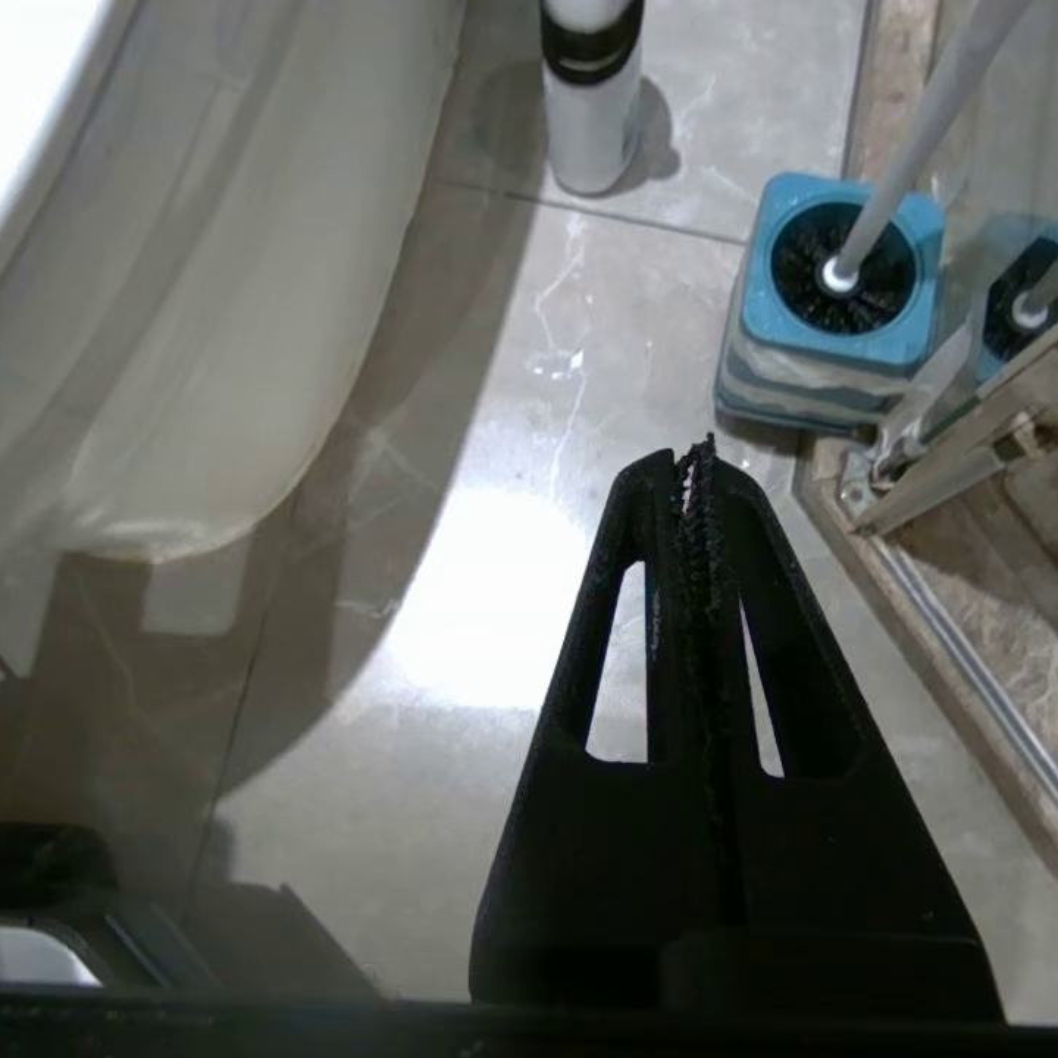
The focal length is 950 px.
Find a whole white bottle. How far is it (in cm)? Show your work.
Pixel: (607, 112)
Opposite edges: (545, 97), (637, 97)
Size in pixels = 637 - 545 = 92 px
True size ≈ 5.5 cm
Distance = focal length × true size / size in pixels = 950 × 5.5 / 92 = 56.8 cm
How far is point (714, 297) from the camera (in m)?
0.658
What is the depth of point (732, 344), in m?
0.525
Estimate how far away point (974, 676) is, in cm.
56.6
